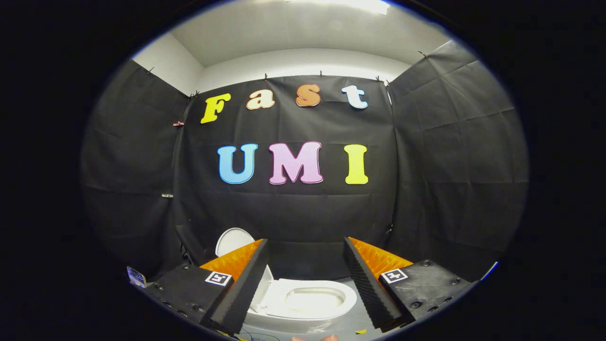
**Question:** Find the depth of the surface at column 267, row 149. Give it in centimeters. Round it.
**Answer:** 103 cm

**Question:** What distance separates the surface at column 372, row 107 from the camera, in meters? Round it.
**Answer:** 0.99 m

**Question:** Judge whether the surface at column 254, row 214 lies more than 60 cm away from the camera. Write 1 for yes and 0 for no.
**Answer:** 1

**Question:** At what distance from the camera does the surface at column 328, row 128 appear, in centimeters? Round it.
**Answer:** 102 cm

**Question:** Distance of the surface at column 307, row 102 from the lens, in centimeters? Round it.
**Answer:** 105 cm

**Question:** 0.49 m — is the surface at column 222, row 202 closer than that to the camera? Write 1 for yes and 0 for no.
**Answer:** 0

